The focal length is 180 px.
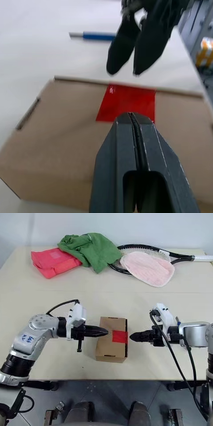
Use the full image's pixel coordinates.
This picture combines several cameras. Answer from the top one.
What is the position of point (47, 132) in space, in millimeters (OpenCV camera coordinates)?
(-39, 18, 120)

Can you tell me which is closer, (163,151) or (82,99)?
(163,151)

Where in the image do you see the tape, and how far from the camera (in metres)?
[128, 102], 0.139 metres

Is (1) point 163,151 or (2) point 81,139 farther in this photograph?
(2) point 81,139

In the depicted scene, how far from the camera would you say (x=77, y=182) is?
0.324 ft

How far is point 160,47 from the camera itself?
5.44 inches

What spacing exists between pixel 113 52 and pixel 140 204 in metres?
0.15

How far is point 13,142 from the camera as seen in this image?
0.12 m

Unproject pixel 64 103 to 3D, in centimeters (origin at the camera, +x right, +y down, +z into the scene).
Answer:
(-3.4, -0.2, 14.5)

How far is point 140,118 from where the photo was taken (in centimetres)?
8.1

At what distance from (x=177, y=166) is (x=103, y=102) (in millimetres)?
89

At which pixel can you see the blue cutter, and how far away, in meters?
(92, 35), 0.381 meters

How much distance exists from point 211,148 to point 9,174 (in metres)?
0.13

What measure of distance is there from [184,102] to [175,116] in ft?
0.06

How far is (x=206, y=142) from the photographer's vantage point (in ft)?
0.37

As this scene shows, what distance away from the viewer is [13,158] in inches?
4.20

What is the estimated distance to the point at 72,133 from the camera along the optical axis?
118mm

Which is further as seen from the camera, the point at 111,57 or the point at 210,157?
the point at 111,57

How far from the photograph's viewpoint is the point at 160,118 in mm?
128
